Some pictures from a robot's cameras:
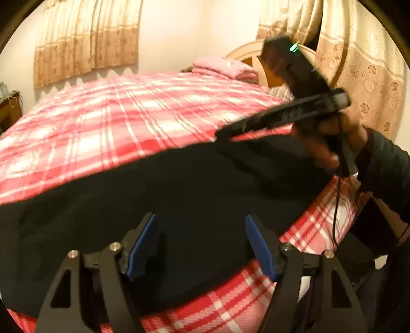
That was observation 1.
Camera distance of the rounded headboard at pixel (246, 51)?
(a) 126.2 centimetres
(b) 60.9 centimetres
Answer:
(a)
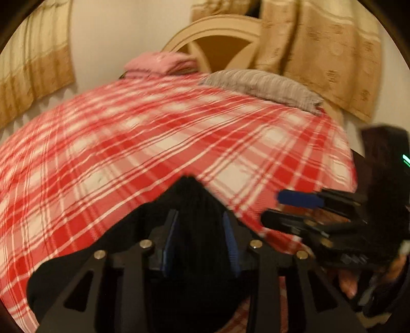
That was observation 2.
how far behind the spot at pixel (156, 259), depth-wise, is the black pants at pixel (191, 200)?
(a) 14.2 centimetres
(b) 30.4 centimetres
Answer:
(a)
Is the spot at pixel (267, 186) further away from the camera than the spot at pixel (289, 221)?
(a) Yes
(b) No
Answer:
(a)
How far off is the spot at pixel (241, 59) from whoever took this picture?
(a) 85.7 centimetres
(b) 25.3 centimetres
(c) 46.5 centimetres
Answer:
(a)
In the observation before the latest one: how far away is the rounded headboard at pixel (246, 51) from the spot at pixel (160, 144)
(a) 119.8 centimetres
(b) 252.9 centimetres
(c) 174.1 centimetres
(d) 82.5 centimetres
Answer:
(c)
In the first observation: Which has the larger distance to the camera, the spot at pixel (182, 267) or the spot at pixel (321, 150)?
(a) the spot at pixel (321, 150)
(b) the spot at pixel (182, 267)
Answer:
(a)
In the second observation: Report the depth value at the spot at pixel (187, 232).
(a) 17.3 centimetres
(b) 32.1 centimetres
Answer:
(a)
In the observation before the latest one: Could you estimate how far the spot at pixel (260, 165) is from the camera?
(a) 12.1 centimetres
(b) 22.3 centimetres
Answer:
(b)
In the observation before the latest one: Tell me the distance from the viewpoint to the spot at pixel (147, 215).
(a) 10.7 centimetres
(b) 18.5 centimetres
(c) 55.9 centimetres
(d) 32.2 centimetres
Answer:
(a)
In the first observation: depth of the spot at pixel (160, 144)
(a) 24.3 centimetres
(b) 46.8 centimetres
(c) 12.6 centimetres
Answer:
(a)
